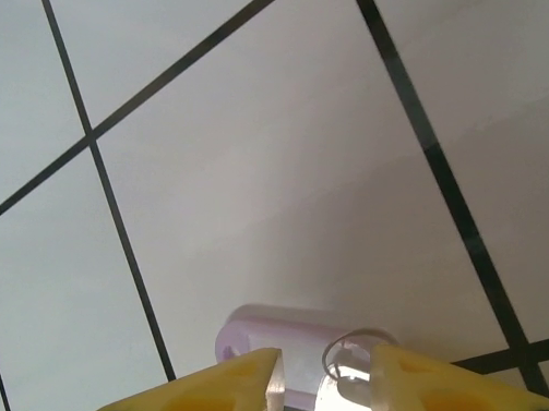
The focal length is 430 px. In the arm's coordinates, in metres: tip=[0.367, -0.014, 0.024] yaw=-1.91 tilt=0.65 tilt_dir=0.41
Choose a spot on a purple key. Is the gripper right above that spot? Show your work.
Purple key: pixel (284, 334)
Going straight down, the gripper lands at: (351, 350)
Offset right in the picture ≈ -0.020 m
Offset up in the picture ≈ 0.002 m
Picture right, in the arm's axes = (cos(yaw), sin(yaw)) = (cos(-1.91), sin(-1.91)) = (-0.333, -0.943)
Picture up, in the arm's axes = (-sin(yaw), cos(yaw)) = (0.943, -0.333)
Move = offset right × picture right + offset up × picture up = -0.020 × (-0.333, -0.943) + 0.002 × (0.943, -0.333) = (0.009, 0.018) m
New position = tip + move = (0.367, -0.014) + (0.009, 0.018) = (0.376, 0.004) m
Length of the move = √(0.009² + 0.018²) = 0.02012 m
Lined up (within 0.02 m)? 0.02012 ≥ 0.02, so no
